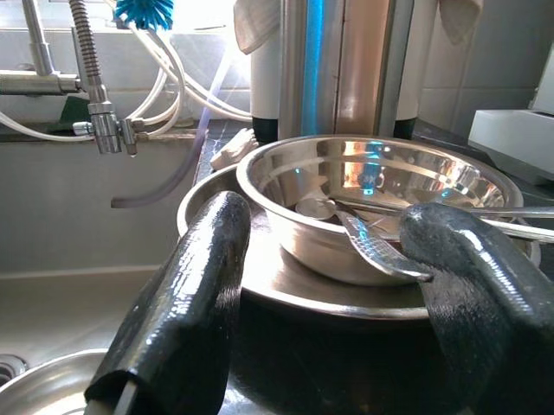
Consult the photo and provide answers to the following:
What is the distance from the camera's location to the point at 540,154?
408mm

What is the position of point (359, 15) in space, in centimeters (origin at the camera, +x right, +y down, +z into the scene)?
(6.2, -14.4, 26.9)

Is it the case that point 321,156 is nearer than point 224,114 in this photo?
Yes

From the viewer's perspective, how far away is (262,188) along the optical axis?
207 millimetres

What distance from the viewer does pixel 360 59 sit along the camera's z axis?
0.28 m

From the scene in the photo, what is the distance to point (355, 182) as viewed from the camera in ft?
0.75

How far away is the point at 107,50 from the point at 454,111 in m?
0.56

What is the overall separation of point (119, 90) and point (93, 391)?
0.52 m

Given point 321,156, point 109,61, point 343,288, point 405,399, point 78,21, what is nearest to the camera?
point 405,399

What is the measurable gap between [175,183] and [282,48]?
27.6 cm

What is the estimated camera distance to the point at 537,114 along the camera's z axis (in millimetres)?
418

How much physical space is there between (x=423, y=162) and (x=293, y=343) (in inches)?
5.45

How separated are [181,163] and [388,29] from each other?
326 mm

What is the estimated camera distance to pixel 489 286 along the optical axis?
6.2 centimetres

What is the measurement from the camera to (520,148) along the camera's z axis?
437 mm

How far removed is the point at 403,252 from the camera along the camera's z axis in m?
0.10

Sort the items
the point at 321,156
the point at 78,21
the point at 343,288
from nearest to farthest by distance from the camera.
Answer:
the point at 343,288 < the point at 321,156 < the point at 78,21

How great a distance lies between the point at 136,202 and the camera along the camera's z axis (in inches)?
20.19

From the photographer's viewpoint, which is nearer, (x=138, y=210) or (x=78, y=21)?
(x=78, y=21)

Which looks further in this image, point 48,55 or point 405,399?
point 48,55

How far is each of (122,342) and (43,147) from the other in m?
0.52

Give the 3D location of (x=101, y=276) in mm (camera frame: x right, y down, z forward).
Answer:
(-287, 123, 553)

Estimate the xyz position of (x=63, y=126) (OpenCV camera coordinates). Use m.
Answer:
(-0.292, -0.099, 0.464)
